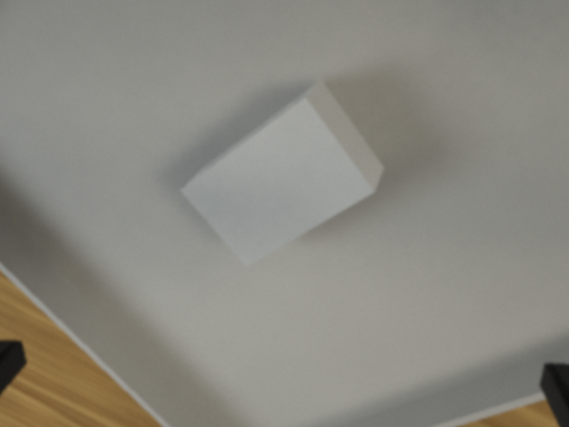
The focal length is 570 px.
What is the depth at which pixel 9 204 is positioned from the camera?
259mm

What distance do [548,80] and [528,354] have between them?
0.11 metres

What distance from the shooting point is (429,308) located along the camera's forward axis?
0.719 feet

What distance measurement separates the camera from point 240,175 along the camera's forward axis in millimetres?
194

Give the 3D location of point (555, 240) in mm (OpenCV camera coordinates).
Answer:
(94, 9, 191)

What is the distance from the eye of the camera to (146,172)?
229 mm

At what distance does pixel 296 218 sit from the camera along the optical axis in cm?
19.5

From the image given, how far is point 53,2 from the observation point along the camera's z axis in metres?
0.21

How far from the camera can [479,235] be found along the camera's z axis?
0.20 meters

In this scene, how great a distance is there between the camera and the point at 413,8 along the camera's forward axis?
0.17 meters

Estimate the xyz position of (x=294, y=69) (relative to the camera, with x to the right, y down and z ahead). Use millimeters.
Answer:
(4, -47, 192)

